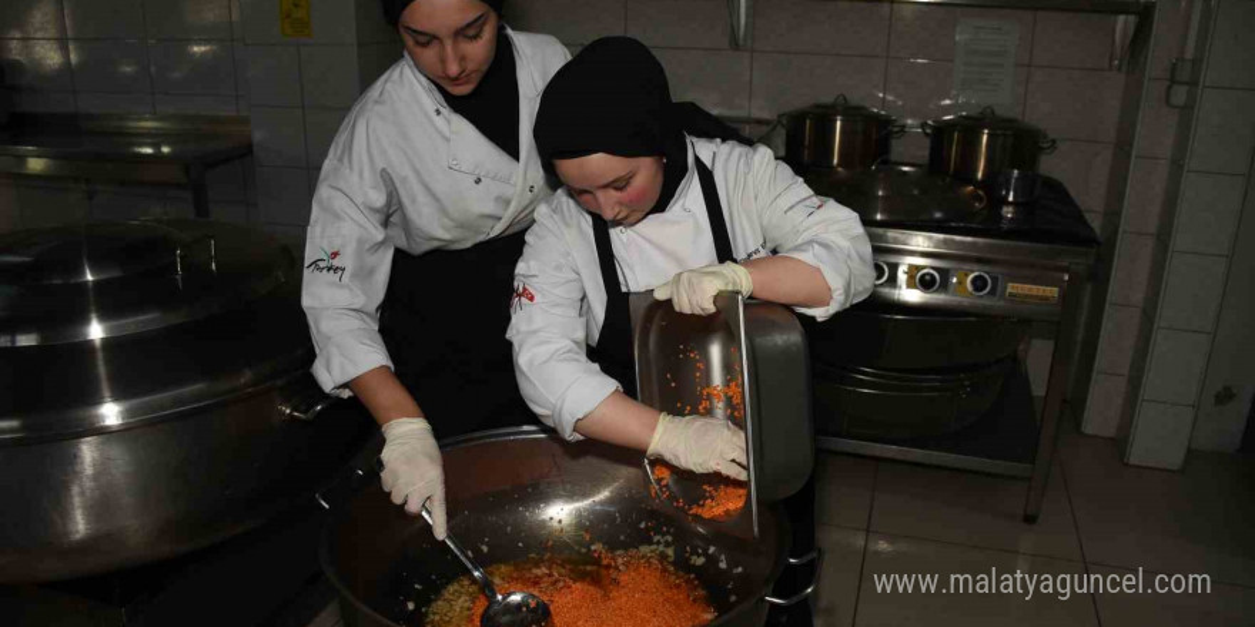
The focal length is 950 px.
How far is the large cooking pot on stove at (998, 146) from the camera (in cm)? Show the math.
Endpoints: (928, 168), (1056, 140)
Physical size ≈ 33.7 cm
Apparent size = √((1056 - 928)² + (168 - 140)²) = 131 px
Depth = focal length × physical size / apparent size = 950 × 33.7 / 131 = 244.4 cm
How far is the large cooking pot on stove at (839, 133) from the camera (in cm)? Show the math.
Endpoints: (783, 134), (901, 130)
Physical size ≈ 31.4 cm
Apparent size = √((901 - 783)² + (134 - 130)²) = 118 px
Depth = focal length × physical size / apparent size = 950 × 31.4 / 118 = 252.8 cm
